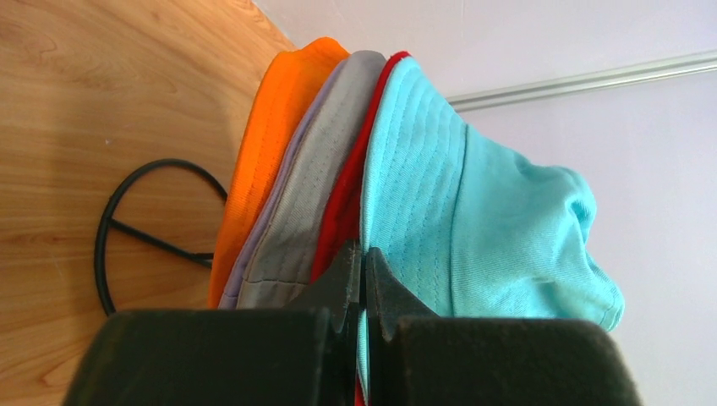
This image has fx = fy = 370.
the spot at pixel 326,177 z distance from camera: 14.5 cm
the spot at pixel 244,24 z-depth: 39.3 cm
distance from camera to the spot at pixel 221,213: 32.0 cm
